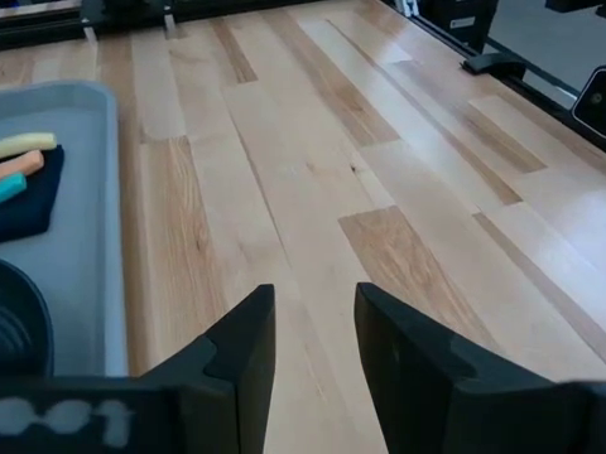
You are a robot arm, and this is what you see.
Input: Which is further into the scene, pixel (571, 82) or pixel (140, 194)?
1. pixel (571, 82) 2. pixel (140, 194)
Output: 1.
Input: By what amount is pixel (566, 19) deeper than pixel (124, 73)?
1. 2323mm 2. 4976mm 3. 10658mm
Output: 1.
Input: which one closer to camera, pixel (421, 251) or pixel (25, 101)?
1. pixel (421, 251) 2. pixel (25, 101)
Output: 1.
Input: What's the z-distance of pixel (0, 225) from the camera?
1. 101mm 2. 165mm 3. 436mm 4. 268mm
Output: 4.
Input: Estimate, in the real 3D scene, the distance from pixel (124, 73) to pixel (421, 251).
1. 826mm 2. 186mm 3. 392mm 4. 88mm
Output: 3.
